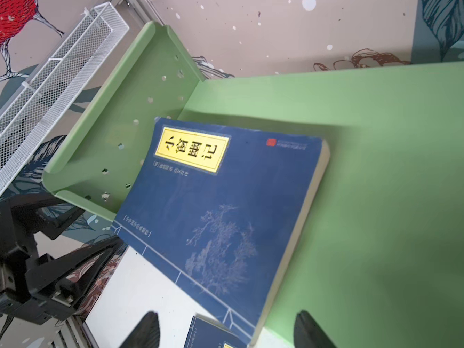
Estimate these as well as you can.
[request] What's the approach-axis offset to the navy book at (215, 208) from the fingertips (inches)?
[reply] 3.9
[request] Estimate how far the navy book at (215, 208) sits to the left or right of the gripper tips. Measure in inches. Use signs: + is left.
[reply] 0.3
